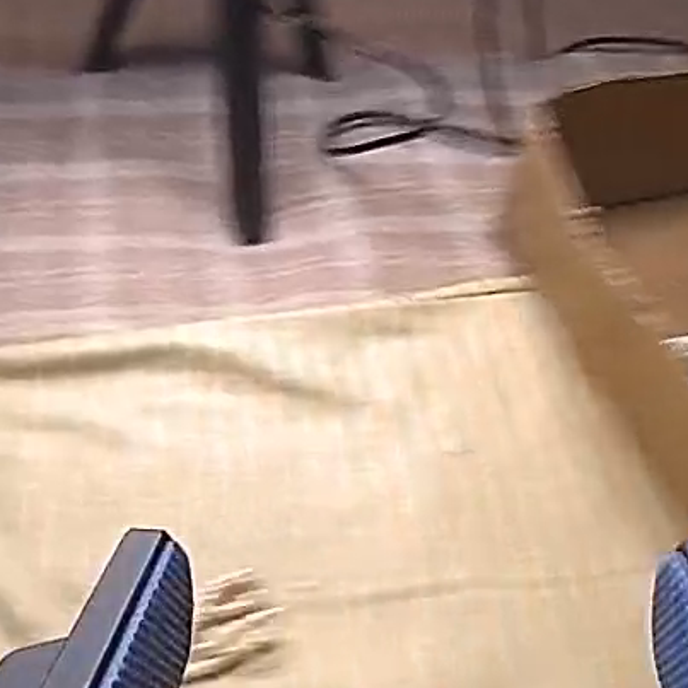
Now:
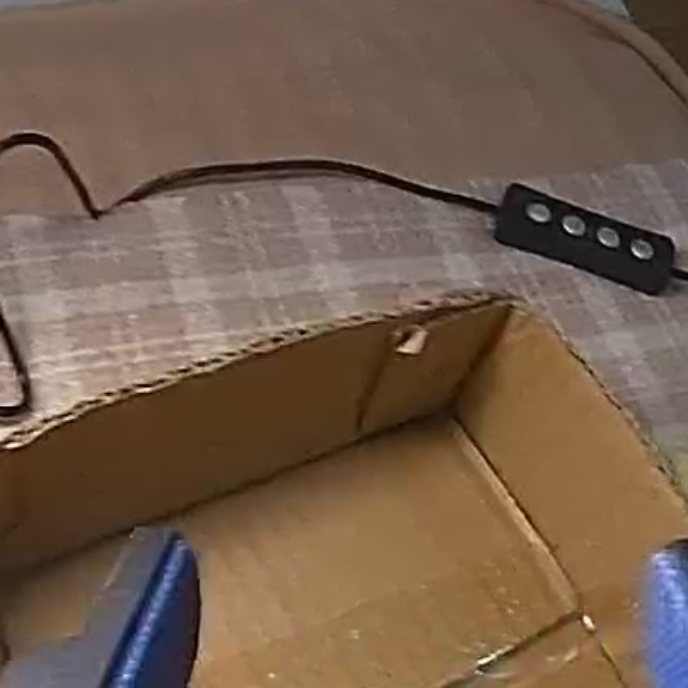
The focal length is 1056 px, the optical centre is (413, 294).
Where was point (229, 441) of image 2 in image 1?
[667, 143]
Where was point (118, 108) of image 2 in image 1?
[534, 6]
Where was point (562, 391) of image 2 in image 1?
out of view
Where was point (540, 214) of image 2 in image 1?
out of view
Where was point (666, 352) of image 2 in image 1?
out of view
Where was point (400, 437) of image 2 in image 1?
out of view
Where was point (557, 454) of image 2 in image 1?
out of view
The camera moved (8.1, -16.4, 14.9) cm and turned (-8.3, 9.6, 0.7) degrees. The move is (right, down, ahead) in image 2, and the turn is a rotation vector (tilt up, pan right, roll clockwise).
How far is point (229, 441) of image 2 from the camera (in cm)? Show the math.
Match in image 1: (667, 143)
Lens distortion: small
Without the rotation = (667, 143) rotated by (8.3, -9.6, -0.7) degrees = (487, -14)
Disparity in y = -14 - 441 = -455 px
Pixels from centre = -14 - 294 = -308 px
Depth = (focal length * move down - pixels from centre * move ahead) / disparity = (1056 * (-16.4) - (-308) * 14.9) / (-455) = (-17318.4 - (-4589.2)) / (-455) = -12729.2 / (-455) = 28.0 cm
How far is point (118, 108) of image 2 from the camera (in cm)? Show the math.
Match in image 1: (534, 6)
Lens distortion: too large to triangulate
Depth by eye: about 37.6 cm
